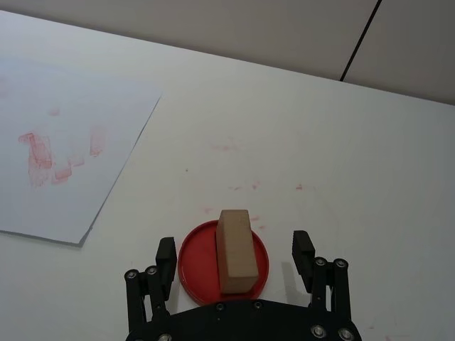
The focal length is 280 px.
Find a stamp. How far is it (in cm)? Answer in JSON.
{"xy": [234, 250], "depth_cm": 18.4}
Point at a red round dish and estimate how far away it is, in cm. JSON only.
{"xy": [193, 264], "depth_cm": 20.8}
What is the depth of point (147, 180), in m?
0.26
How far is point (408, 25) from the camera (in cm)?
37.8
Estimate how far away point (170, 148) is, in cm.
28.4
